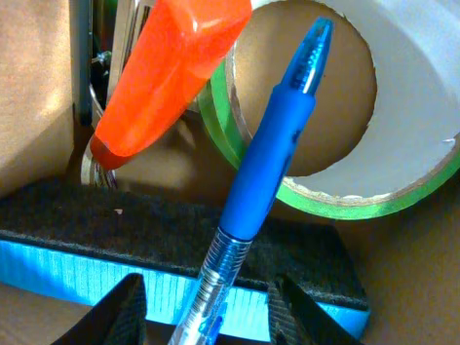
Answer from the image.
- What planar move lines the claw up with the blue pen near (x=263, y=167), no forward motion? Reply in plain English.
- Needs 1.4 centimetres right and 3.9 centimetres up to point at the blue pen near (x=263, y=167).
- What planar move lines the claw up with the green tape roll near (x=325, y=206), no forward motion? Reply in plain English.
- Needs 3.5 centimetres right and 2.2 centimetres up to point at the green tape roll near (x=325, y=206).
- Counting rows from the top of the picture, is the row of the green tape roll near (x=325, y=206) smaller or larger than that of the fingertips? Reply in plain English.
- The row number is smaller for the green tape roll near (x=325, y=206).
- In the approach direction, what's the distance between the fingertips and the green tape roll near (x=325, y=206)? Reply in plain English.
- 1.1 centimetres more.
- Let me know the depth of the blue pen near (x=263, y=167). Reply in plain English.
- Estimated at 8.0 centimetres.
